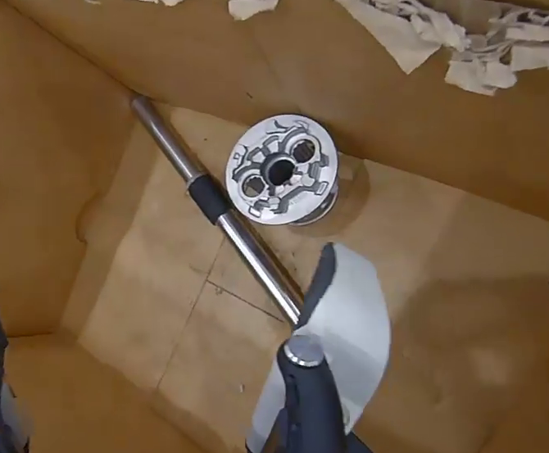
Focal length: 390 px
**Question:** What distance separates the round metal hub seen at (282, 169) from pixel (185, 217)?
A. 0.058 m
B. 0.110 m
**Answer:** B.

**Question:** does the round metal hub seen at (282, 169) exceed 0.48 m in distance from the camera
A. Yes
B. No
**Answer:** B.

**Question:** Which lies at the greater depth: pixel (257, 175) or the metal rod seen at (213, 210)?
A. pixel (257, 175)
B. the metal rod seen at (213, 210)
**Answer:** B.

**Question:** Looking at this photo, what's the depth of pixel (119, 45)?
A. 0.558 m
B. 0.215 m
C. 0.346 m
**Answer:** B.

